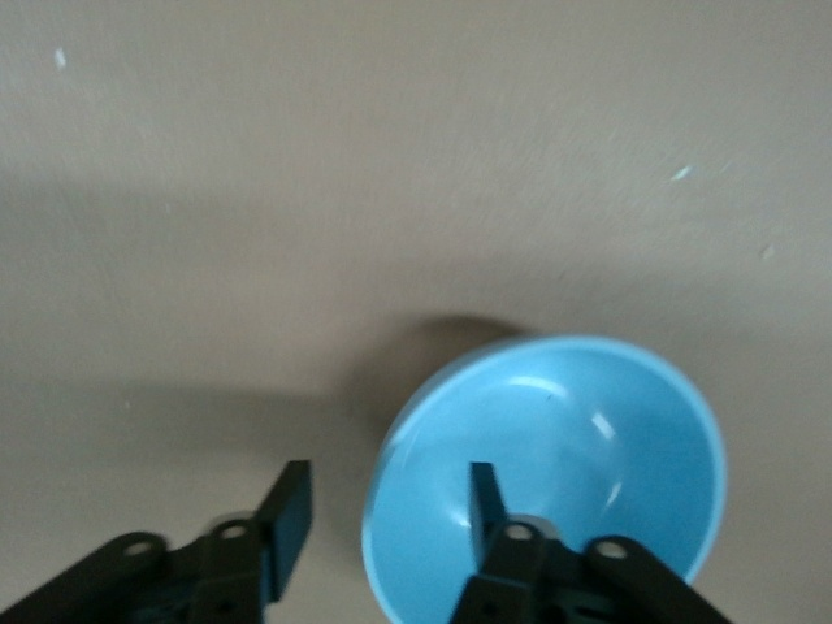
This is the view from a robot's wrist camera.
Question: left shift needed to align gripper with the blue bowl at [571, 456]?
A) Yes
B) No
Answer: B)

Question: Project the fingertip-to-blue bowl at [571, 456] vector onto the approach axis: how long is it?
A) 5 cm
B) 10 cm
Answer: A)

